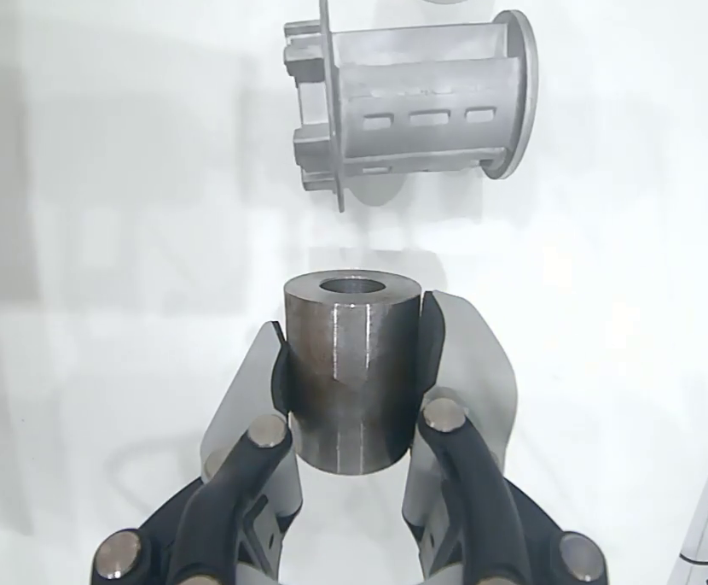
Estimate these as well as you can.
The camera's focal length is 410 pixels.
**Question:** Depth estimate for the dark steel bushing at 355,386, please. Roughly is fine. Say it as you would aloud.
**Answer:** One hundred three millimetres

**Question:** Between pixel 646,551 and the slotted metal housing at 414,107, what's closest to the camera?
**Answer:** The slotted metal housing at 414,107

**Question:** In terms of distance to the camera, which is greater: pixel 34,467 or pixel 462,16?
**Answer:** Pixel 34,467

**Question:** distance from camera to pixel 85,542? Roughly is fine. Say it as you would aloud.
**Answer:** Two hundred eleven millimetres

